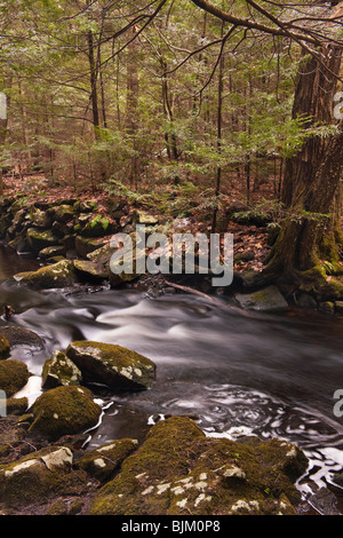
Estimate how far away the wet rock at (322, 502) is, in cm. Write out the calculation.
Endpoints: (307, 500), (342, 500)
True span ≈ 32.0 cm
Apparent span = 342 − 307 = 35 px
Focal length ≈ 300 px
Distance = focal length × true span ÷ apparent span = 300 × 32.0 ÷ 35 = 274.3 cm
